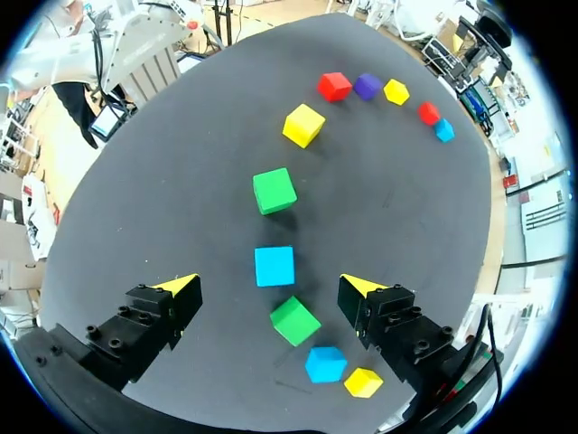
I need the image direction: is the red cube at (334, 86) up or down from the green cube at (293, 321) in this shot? up
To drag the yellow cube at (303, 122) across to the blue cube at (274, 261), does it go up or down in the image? down
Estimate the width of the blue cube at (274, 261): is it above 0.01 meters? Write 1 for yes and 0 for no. 1
